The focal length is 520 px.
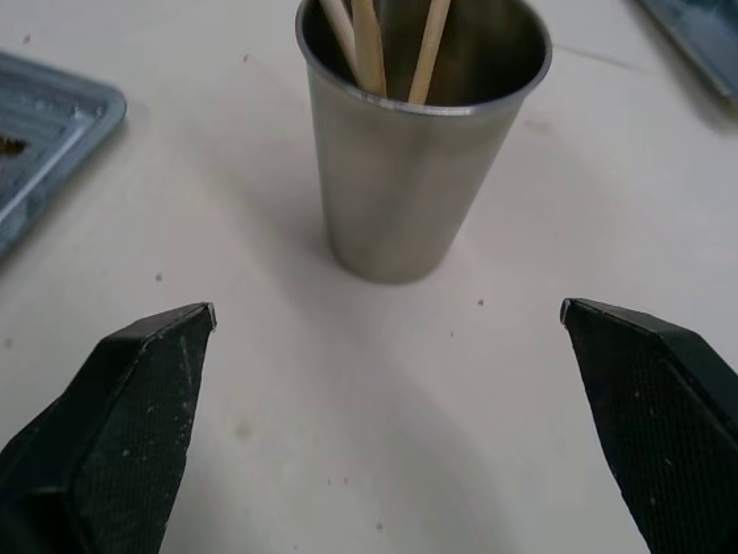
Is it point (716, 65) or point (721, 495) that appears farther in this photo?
point (716, 65)

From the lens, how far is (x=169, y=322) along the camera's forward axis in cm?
8.5

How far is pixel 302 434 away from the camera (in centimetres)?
17.2

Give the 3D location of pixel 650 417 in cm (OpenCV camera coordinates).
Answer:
(4.0, 2.0, 7.4)

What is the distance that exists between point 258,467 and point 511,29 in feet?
0.518

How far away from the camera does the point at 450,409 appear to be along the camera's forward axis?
17.9cm

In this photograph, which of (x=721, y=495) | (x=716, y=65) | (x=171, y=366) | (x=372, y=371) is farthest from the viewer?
(x=716, y=65)

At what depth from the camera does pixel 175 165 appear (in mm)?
233

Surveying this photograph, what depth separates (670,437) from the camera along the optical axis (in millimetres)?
69

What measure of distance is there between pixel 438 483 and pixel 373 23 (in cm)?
13.9

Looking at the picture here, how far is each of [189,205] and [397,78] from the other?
10.4 centimetres

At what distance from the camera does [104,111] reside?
0.745ft

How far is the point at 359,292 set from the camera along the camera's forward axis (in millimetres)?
205

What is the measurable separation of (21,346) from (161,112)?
129 millimetres

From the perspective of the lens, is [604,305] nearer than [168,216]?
Yes

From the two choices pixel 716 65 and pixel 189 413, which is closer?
pixel 189 413

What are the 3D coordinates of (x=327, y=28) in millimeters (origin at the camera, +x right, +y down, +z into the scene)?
(-13, -75, 155)

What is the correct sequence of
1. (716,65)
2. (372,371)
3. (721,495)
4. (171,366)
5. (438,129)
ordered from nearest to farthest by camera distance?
(721,495) < (171,366) < (438,129) < (372,371) < (716,65)

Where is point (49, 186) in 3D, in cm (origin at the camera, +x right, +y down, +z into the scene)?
(-12.5, -3.5, 20.1)

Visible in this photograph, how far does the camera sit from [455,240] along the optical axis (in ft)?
0.725

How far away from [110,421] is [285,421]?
11.6 centimetres

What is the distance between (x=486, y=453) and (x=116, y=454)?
0.435ft

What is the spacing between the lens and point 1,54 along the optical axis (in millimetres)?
242
